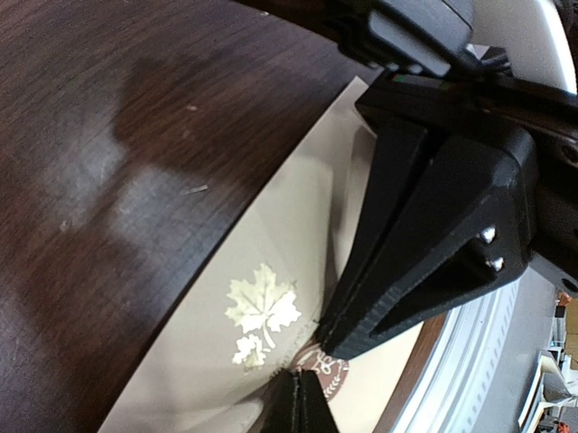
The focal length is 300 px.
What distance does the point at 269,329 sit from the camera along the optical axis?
9.4 cm

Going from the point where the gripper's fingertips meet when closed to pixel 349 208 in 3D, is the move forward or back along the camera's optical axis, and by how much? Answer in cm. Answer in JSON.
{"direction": "forward", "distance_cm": 2.5}

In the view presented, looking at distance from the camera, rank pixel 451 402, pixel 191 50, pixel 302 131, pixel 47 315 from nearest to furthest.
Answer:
pixel 47 315
pixel 191 50
pixel 302 131
pixel 451 402

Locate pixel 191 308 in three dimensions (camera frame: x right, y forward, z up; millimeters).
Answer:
(-30, 80, -23)

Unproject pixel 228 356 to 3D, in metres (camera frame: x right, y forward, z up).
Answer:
(-0.021, 0.085, -0.040)

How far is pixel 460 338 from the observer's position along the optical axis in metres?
0.17

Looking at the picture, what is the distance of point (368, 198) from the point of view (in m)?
0.09

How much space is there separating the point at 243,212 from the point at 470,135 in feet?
0.22

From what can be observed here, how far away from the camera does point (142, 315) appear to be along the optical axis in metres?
0.07

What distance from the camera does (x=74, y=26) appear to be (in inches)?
2.40

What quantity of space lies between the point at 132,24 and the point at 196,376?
0.11 meters

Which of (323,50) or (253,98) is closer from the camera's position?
(253,98)

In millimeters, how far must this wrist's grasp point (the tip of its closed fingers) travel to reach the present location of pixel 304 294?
31

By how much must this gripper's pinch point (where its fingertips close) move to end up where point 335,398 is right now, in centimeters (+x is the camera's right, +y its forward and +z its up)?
(1.4, 1.5, -1.6)

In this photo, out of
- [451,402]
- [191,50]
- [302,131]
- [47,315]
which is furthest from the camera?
[451,402]

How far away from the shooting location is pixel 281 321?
0.10 m

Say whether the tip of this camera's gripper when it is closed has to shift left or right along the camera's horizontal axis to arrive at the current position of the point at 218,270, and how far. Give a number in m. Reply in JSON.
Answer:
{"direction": "left", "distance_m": 0.024}

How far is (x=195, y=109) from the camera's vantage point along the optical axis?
0.09 meters

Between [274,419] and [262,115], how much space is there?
0.09m

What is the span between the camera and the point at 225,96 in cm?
9.1

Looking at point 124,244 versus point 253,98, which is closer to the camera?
point 124,244

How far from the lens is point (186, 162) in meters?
0.08

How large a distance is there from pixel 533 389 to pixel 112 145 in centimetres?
55.1

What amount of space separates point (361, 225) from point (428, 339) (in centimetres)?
10.3

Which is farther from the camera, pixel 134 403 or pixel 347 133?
pixel 347 133

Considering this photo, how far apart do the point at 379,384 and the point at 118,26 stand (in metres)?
0.17

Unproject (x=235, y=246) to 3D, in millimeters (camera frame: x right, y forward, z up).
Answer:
(-18, 89, -6)
